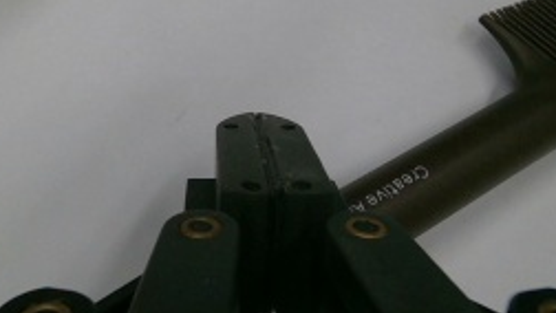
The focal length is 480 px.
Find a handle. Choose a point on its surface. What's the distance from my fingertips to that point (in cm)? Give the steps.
Where the fingertips would meet: at (265, 162), depth ≈ 11.2 cm
Handle: at (462, 162), depth ≈ 11.7 cm
Forward = object depth - fingertip depth = 11.7 - 11.2 = 0.5 cm
Right of the fingertips ≈ 4.9 cm
Down from the fingertips ≈ 0.0 cm
Distance = √(forward² + right² + down²) = √(0.5² + 4.9² + 0.0²) = 4.9 cm
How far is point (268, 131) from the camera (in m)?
0.101
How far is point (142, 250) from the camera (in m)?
0.120
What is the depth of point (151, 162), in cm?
13.2
